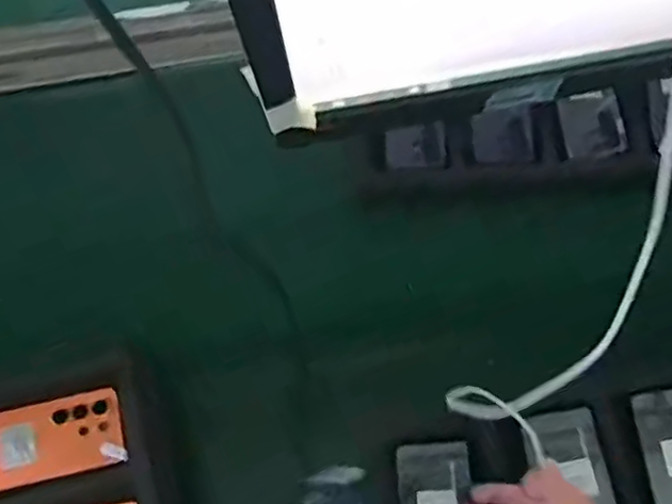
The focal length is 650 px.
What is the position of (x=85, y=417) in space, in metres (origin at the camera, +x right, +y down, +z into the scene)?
(-0.253, 0.171, 0.667)

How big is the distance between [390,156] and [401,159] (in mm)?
15

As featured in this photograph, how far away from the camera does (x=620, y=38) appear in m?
0.371

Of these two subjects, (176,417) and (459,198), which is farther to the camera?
(459,198)

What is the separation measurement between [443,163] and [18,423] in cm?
57.5

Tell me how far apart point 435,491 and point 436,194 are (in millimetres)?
396

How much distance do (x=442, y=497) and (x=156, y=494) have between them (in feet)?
0.934

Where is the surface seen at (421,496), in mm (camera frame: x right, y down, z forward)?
(89, 249, 631)

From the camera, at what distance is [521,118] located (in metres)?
0.817

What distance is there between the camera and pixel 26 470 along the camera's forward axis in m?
0.662

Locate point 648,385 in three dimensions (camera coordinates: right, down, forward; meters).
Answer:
(0.316, 0.134, 0.621)

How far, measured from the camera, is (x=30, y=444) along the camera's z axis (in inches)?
26.21

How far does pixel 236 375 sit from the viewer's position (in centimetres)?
73.1

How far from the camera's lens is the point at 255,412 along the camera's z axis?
718 millimetres

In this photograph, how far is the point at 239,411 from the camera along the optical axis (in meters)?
0.714

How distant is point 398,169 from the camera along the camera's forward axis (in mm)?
854

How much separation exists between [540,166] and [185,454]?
0.555 metres

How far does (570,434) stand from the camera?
61.2cm

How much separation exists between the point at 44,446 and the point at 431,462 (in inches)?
15.55
